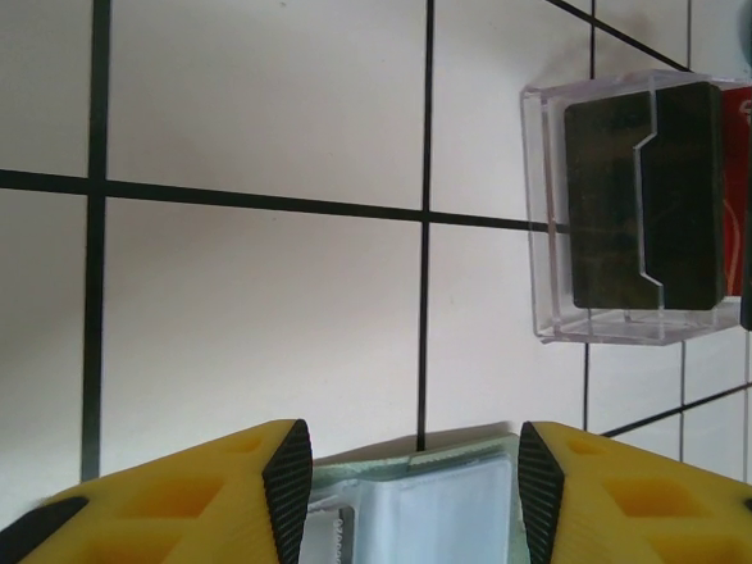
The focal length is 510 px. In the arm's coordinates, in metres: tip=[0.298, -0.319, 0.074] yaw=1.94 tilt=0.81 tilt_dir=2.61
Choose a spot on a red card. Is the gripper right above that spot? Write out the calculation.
Red card: pixel (735, 99)
Going straight down, the gripper lands at: (269, 381)
Offset right in the image ≈ 0.174 m
Offset up in the image ≈ 0.100 m
Image right, in the arm's axes = (cos(yaw), sin(yaw)) = (cos(1.94), sin(1.94)) = (-0.361, 0.933)
Image up, in the arm's axes = (-sin(yaw), cos(yaw)) = (-0.933, -0.361)
Move = offset right × image right + offset up × image up = 0.174 × (-0.361, 0.933) + 0.100 × (-0.933, -0.361) = (-0.156, 0.126) m
Goal = tip + move = (0.298, -0.319) + (-0.156, 0.126) = (0.142, -0.193) m
Distance to move = √((-0.156)² + 0.126²) = 0.201 m
Lined up (within 0.02 m)? 0.201 ≥ 0.02, so no
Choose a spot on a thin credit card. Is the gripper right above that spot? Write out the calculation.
Thin credit card: pixel (645, 195)
Going straight down, the gripper lands at: (269, 381)
Offset right in the image ≈ 0.136 m
Offset up in the image ≈ 0.060 m
Image right, in the arm's axes = (cos(yaw), sin(yaw)) = (cos(1.94), sin(1.94)) = (-0.361, 0.933)
Image up, in the arm's axes = (-sin(yaw), cos(yaw)) = (-0.933, -0.361)
Move = offset right × image right + offset up × image up = 0.136 × (-0.361, 0.933) + 0.060 × (-0.933, -0.361) = (-0.105, 0.105) m
Goal = tip + move = (0.298, -0.319) + (-0.105, 0.105) = (0.193, -0.214) m
Distance to move = √((-0.105)² + 0.105²) = 0.148 m
Lined up (within 0.02 m)? 0.148 ≥ 0.02, so no
